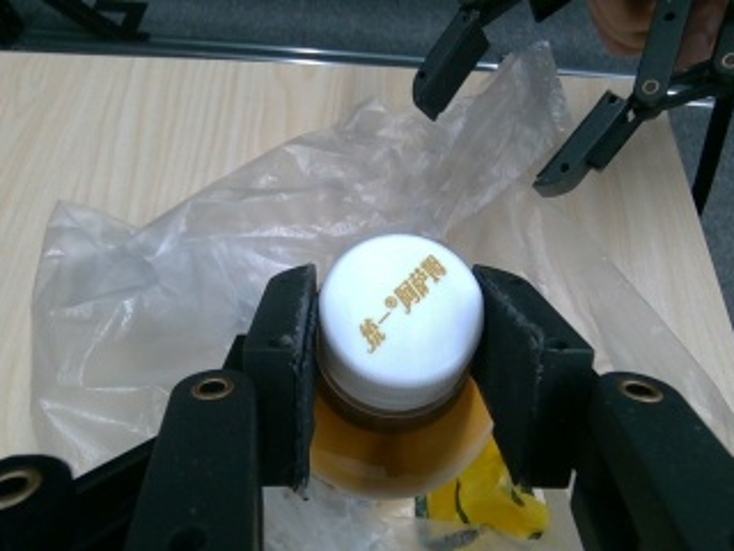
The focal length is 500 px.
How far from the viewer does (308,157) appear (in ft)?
0.91

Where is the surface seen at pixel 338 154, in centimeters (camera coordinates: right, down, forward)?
(-1.7, -6.9, 28.7)

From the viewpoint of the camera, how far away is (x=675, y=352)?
25.1cm

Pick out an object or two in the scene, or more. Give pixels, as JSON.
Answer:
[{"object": "white cap", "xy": [400, 313]}]

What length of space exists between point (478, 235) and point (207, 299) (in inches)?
5.73

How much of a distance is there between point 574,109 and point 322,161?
7.03 inches

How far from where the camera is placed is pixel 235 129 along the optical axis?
1.036 feet

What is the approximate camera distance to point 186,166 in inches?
11.89

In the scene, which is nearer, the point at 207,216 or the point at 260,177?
the point at 207,216

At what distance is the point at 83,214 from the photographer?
22.5cm

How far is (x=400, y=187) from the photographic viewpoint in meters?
0.29

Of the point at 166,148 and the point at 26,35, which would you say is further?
the point at 26,35

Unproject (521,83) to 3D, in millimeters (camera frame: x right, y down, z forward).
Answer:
(83, -104, 271)

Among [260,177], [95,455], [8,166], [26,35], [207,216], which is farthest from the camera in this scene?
[26,35]

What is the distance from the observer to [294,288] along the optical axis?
93 millimetres

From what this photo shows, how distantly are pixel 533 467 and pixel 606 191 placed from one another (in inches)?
10.71

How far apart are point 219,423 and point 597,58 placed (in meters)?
1.42

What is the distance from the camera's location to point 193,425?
60 millimetres
